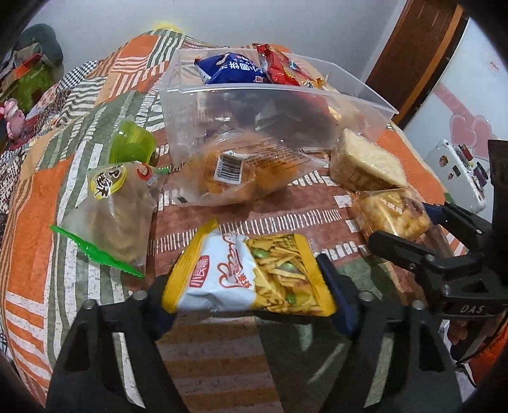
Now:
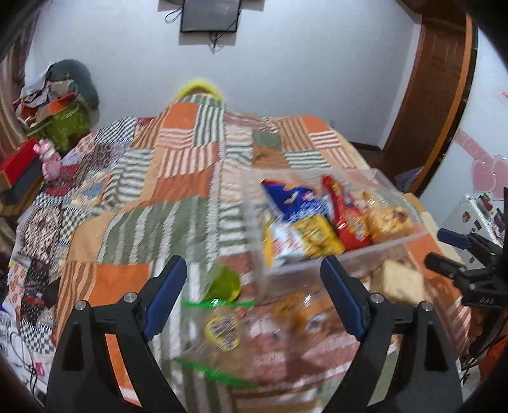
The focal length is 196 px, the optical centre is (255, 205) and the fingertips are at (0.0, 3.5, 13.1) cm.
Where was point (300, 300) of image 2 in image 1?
[214, 137]
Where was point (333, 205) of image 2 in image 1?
[269, 63]
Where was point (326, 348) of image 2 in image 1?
[263, 227]
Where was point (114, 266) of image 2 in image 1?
[48, 169]
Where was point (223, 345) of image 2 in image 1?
[98, 191]
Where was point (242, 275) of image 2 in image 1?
[162, 147]
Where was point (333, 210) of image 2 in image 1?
[269, 66]
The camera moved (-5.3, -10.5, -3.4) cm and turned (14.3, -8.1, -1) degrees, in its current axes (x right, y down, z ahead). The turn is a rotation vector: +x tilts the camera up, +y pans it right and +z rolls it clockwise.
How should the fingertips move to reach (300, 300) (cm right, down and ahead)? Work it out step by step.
Same point in image 1: (214, 137)
Lens distortion: too large to triangulate
Depth by eye: about 17.2 cm
Right of the camera: about 4.5 cm
Down from the camera: about 9.3 cm
Offset = (right, down, depth) - fingertips = (4.5, 9.3, 17.2) - (0.0, 3.5, 13.1) = (4.5, 5.8, 4.1) cm
Would closing now pinch that exact spot? no
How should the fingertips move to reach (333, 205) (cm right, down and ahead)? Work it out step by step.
Same point in image 1: (269, 63)
Lens distortion: too large to triangulate
Depth by eye: about 22.6 cm
Right of the camera: about 9.6 cm
Down from the camera: about -0.1 cm
Offset = (right, down, depth) - fingertips = (9.6, -0.1, 22.6) - (0.0, 3.5, 13.1) = (9.6, -3.6, 9.5) cm
Would closing now pinch that exact spot? no
